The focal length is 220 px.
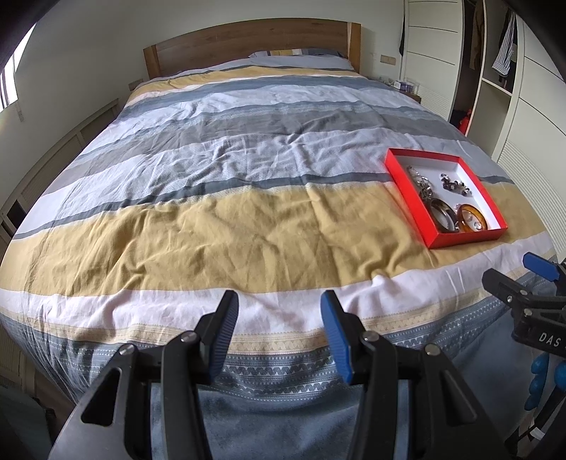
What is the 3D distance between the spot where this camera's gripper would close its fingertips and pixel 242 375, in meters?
0.096

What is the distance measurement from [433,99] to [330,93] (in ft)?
4.103

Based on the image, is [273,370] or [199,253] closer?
[273,370]

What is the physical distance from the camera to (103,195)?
351 mm

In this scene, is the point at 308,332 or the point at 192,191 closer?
the point at 308,332

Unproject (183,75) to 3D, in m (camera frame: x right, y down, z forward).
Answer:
(-0.694, -1.160, 1.115)

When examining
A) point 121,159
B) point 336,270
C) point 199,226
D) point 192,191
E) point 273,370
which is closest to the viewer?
point 273,370

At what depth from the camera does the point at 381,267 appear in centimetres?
24.0

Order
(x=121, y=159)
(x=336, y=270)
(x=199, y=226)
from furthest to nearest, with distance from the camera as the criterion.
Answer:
(x=121, y=159)
(x=199, y=226)
(x=336, y=270)

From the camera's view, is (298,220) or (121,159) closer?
(298,220)

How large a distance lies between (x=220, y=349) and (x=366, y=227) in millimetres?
249

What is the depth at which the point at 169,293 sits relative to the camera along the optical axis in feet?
0.717

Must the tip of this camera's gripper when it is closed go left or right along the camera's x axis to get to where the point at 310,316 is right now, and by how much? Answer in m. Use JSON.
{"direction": "right", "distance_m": 0.029}

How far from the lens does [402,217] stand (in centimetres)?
27.8

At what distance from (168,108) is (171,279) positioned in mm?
915

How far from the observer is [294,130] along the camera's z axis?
471 mm

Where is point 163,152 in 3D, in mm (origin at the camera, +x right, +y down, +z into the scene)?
(-282, -208, 442)

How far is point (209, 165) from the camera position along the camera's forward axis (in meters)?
0.381

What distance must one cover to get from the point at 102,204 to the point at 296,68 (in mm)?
1436

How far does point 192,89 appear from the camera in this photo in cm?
97.8

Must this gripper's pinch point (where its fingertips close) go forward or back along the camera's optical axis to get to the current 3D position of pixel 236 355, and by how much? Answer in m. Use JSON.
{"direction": "forward", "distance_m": 0.040}

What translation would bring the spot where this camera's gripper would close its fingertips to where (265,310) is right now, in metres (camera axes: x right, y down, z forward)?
(-0.013, 0.033, 0.068)

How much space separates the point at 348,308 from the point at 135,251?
28.1 centimetres

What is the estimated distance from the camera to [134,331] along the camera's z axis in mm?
173

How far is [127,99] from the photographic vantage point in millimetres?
1396

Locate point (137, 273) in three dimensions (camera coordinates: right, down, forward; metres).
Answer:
(-0.185, 0.046, 0.235)

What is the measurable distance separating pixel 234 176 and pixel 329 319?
31.5cm
